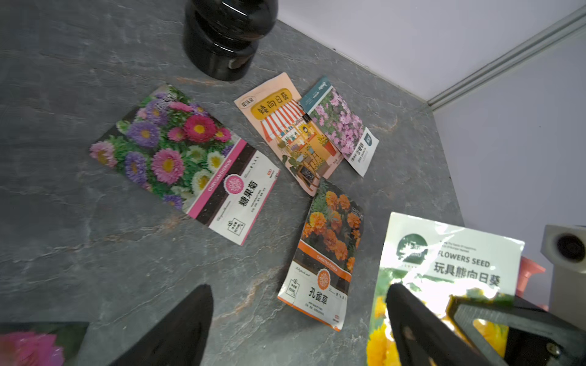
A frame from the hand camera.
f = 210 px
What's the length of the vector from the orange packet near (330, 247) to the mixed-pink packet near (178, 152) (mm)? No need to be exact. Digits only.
229
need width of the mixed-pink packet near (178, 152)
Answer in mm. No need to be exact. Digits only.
114
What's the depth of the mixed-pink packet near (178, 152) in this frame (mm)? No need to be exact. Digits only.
235
